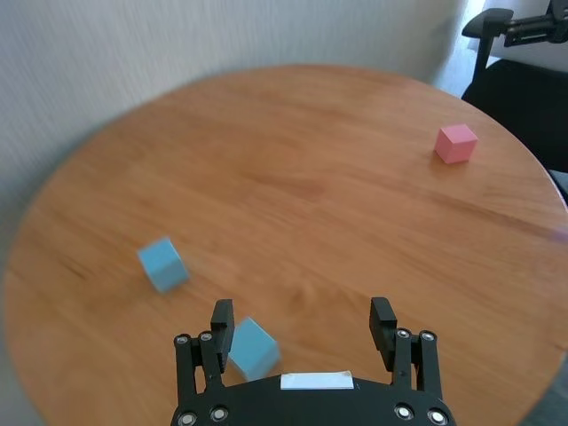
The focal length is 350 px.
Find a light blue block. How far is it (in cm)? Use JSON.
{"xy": [255, 354], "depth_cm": 24.3}
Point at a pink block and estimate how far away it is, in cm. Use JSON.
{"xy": [456, 141], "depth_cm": 38.0}
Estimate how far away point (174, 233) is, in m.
0.365
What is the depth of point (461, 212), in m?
0.351
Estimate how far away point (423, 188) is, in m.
0.379
